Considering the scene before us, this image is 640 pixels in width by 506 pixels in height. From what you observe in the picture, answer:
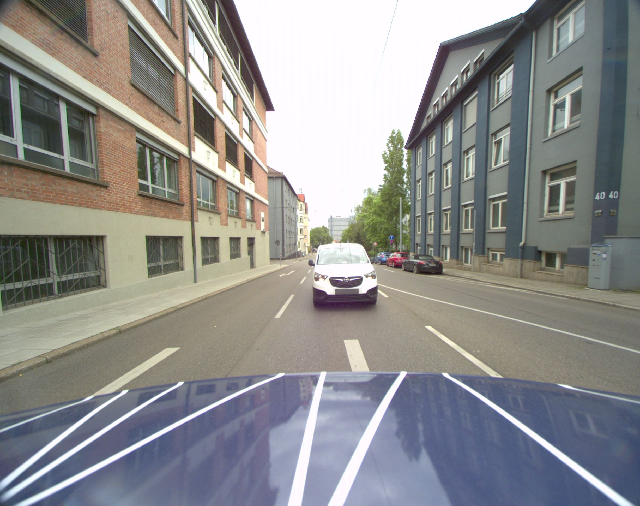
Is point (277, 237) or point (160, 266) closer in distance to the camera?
point (160, 266)

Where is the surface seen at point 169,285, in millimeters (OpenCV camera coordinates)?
(-6254, 1354, 9986)

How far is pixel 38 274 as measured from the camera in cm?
556

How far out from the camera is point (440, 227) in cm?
2108

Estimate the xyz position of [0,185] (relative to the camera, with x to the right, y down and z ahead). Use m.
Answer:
(-6.43, -1.36, 4.89)

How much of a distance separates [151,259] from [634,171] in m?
18.3

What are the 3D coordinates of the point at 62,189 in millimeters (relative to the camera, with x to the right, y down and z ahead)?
(-6417, -1578, 6030)

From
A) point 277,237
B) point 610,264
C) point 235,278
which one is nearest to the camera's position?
point 610,264

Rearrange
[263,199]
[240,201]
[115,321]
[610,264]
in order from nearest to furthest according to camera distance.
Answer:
[115,321], [610,264], [240,201], [263,199]

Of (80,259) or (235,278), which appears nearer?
(80,259)

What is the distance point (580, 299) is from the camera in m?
7.76

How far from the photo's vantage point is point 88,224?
6641 mm

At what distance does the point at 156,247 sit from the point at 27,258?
4215 millimetres

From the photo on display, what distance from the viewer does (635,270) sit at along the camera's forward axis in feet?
26.4

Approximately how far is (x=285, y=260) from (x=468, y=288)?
3018cm

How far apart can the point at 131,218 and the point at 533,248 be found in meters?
17.4

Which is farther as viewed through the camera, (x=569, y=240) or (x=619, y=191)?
(x=569, y=240)

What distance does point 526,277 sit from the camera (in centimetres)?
1192

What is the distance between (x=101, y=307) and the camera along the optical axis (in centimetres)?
694

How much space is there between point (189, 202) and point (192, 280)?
12.3 ft

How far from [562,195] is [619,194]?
2079 millimetres

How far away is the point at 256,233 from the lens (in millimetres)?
22806

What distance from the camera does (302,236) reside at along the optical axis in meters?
65.0
